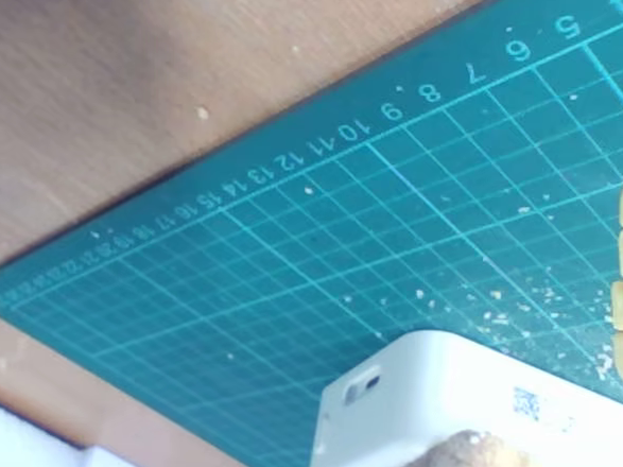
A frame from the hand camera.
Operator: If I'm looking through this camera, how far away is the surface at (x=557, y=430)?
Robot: 366 mm.
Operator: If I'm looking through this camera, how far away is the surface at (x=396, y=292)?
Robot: 351 mm.
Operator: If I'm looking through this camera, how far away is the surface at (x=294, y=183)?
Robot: 308 mm.
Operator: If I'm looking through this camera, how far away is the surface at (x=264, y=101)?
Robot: 282 mm.
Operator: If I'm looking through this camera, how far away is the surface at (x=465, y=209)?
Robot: 303 mm.
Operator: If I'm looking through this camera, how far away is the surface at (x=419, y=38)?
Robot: 250 mm.
